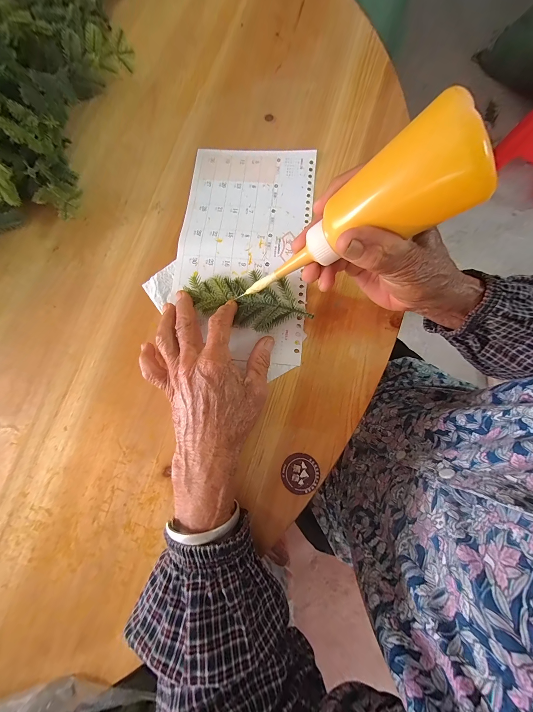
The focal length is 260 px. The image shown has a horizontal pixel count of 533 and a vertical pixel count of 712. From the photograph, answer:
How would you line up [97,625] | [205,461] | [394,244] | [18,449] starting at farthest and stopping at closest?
[18,449] > [97,625] > [205,461] > [394,244]

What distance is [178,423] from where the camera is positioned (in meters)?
0.219

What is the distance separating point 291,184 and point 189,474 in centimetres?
31.1

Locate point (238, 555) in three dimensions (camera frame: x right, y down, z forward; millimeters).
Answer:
(-20, 143, 187)

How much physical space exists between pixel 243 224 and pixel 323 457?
25.4cm

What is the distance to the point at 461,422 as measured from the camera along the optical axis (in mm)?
259

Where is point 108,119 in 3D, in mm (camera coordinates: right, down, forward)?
(-199, -298, 328)

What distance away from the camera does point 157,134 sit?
1.070 feet

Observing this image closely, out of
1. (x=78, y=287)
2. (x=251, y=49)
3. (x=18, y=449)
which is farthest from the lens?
(x=251, y=49)

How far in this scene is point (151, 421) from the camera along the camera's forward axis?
9.94 inches

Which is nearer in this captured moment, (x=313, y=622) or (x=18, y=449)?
(x=18, y=449)

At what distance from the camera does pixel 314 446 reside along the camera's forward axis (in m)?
0.239

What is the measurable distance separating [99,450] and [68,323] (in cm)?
13.6

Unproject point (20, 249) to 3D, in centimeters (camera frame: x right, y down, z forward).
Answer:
(-28.0, -12.2, 29.6)

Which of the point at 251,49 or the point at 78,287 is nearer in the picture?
the point at 78,287

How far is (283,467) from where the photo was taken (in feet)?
0.780

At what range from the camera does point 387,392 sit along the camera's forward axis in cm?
41.0

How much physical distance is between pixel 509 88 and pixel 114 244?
1723 millimetres

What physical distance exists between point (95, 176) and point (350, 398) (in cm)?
38.8

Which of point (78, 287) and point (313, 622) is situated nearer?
point (78, 287)

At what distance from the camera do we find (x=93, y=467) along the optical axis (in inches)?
9.63

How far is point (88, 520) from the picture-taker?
0.235m

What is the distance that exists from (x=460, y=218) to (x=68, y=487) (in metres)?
1.337
